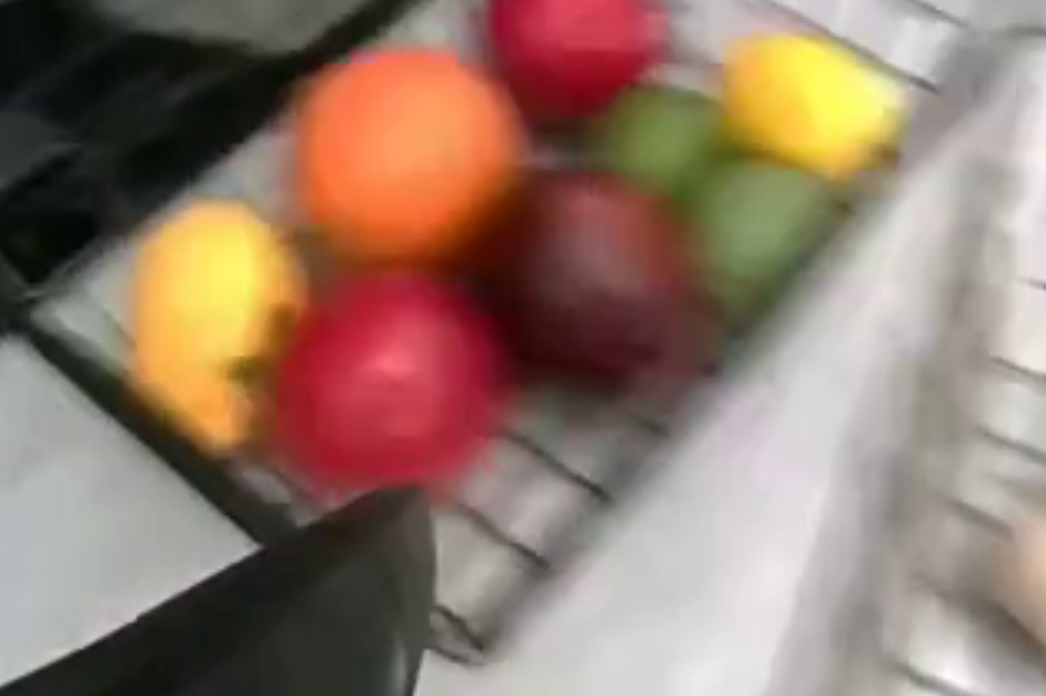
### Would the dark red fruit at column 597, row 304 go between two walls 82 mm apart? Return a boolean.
true

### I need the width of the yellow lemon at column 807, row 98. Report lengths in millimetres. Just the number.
63

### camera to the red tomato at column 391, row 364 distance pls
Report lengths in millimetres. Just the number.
294

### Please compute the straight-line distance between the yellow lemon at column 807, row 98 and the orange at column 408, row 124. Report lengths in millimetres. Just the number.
133

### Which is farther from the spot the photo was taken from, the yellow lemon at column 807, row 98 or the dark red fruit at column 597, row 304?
yellow lemon

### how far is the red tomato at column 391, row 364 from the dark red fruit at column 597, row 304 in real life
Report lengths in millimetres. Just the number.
59

